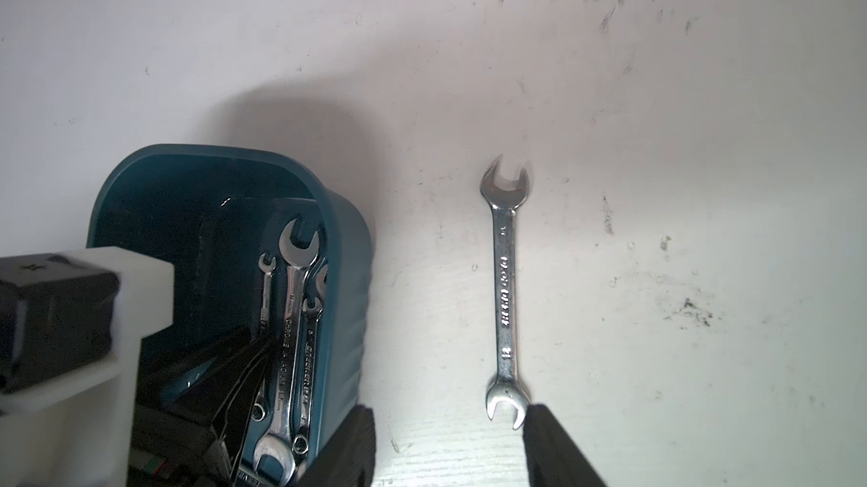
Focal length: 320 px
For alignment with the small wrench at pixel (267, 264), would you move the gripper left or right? left
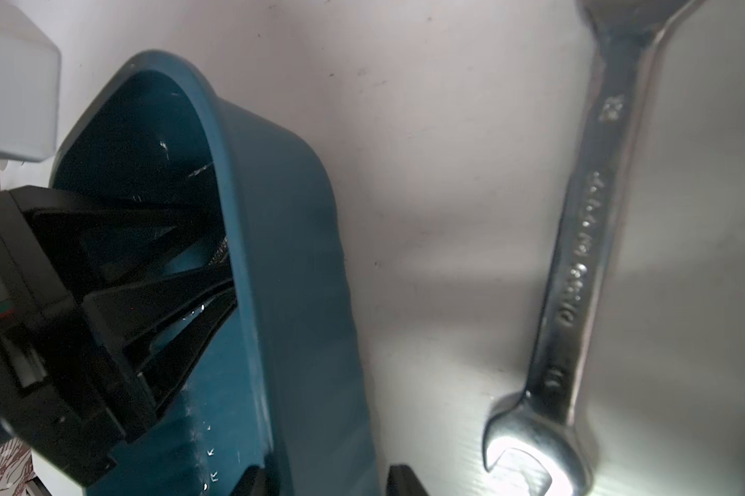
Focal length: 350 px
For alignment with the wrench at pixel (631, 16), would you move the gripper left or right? right
